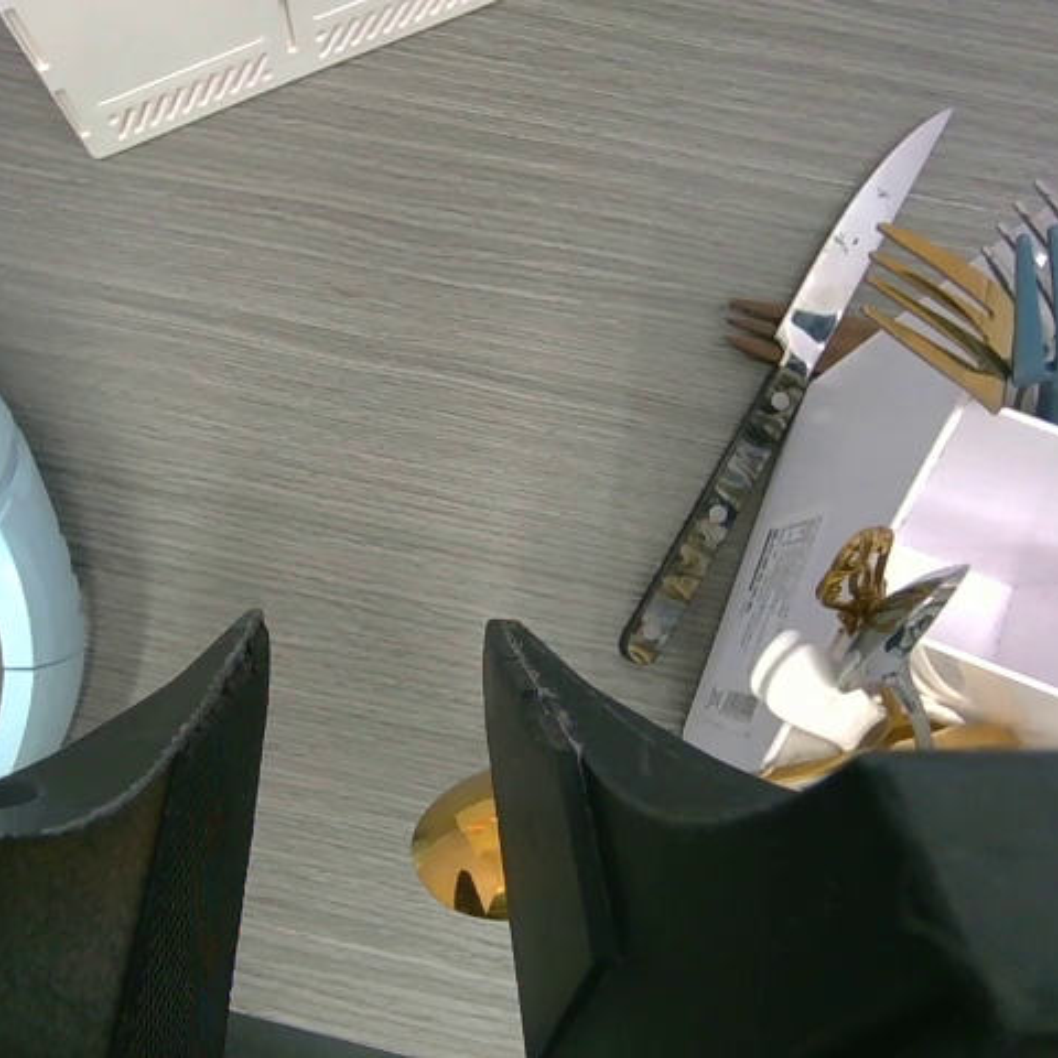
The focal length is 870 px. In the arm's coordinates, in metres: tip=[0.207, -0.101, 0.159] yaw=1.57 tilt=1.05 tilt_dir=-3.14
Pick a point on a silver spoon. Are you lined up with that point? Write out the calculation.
Silver spoon: at (878, 651)
Where the gripper would land if it went straight down: (387, 662)
Offset right in the picture: about 0.100 m
Offset up in the picture: about -0.001 m
Picture right, in the arm's axes = (cos(yaw), sin(yaw)) = (cos(1.57), sin(1.57)) = (0.001, 1.000)
Picture up, in the arm's axes = (-sin(yaw), cos(yaw)) = (-1.000, 0.001)
Move = offset right * picture right + offset up * picture up = 0.100 * (0.001, 1.000) + (-0.001) * (-1.000, 0.001) = (0.001, 0.100) m
Goal = tip + move = (0.207, -0.101) + (0.001, 0.100) = (0.208, -0.001) m
Distance to move = sqrt(0.001^2 + 0.100^2) = 0.100 m
Lined up (within 0.02 m)? 0.100 >= 0.02, so no
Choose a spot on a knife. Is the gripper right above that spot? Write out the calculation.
Knife: at (821, 303)
Where the gripper would land if it went straight down: (387, 662)
Offset right in the picture: about 0.153 m
Offset up in the picture: about 0.125 m
Picture right, in the arm's axes = (cos(yaw), sin(yaw)) = (cos(1.57), sin(1.57)) = (0.001, 1.000)
Picture up, in the arm's axes = (-sin(yaw), cos(yaw)) = (-1.000, 0.001)
Move = offset right * picture right + offset up * picture up = 0.153 * (0.001, 1.000) + 0.125 * (-1.000, 0.001) = (-0.125, 0.153) m
Goal = tip + move = (0.207, -0.101) + (-0.125, 0.153) = (0.082, 0.052) m
Distance to move = sqrt((-0.125)^2 + 0.153^2) = 0.198 m
Lined up (within 0.02 m)? 0.198 >= 0.02, so no
